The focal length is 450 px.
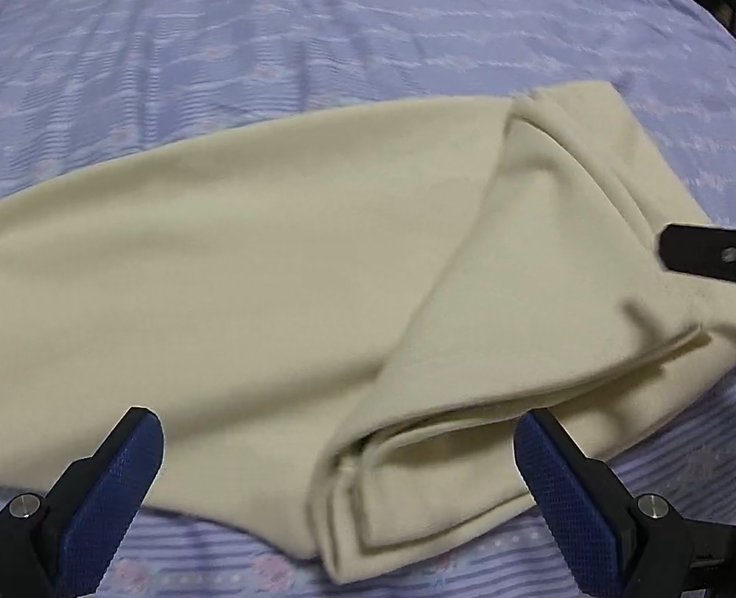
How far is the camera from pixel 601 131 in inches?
11.10

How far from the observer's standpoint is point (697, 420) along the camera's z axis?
0.696 feet

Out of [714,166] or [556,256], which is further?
[714,166]

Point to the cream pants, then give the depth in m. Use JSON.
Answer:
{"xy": [195, 288], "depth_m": 0.230}

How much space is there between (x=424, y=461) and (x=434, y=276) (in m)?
0.10

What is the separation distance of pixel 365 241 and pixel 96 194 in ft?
0.59

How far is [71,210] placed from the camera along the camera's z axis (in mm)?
248

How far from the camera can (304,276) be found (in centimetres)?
23.5

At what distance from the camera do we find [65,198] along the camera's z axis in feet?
0.81

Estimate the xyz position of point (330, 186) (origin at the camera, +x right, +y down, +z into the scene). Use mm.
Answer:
(-22, -66, 261)

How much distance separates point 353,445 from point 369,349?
0.05 meters

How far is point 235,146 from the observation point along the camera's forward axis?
26.2 cm

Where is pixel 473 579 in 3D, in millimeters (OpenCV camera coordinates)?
(52, 134, 183)

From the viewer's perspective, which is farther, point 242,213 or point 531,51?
point 531,51

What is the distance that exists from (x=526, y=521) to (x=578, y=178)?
0.19 meters

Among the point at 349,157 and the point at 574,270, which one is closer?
the point at 574,270

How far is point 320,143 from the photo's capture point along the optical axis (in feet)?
0.89

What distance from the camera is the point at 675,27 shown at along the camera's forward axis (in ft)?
1.56
